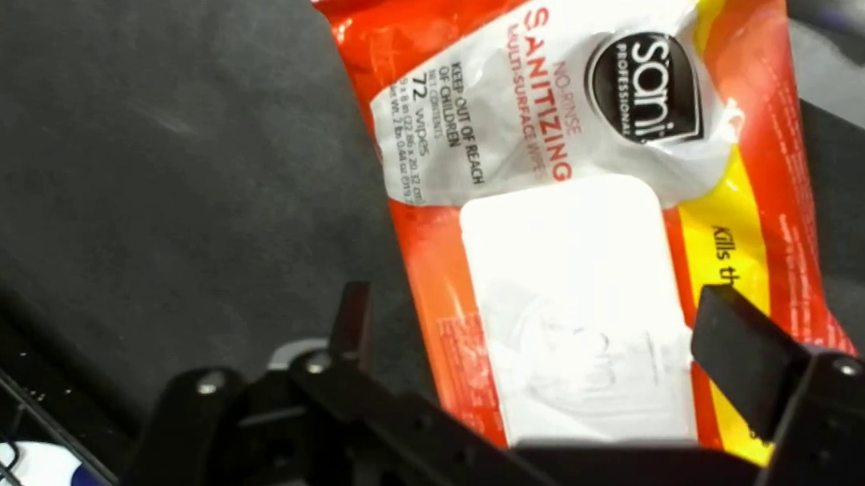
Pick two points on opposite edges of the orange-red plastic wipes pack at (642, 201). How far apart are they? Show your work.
Real span: about 13.9 cm
Endpoints: (399, 240), (806, 175)
Apparent span = sqrt((806 - 399)^2 + (240 - 175)^2) = 412 px
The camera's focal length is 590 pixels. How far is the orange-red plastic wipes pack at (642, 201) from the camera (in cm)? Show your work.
Distance from the camera = focal length * real span / apparent span = 590 * 13.9 / 412 = 19.9 cm
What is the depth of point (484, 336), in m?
0.217
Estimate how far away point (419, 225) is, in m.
0.228
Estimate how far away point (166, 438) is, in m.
0.092
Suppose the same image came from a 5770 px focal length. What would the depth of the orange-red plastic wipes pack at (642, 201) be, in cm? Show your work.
Distance from the camera = focal length * real span / apparent span = 5770 * 13.9 / 412 = 194.7 cm
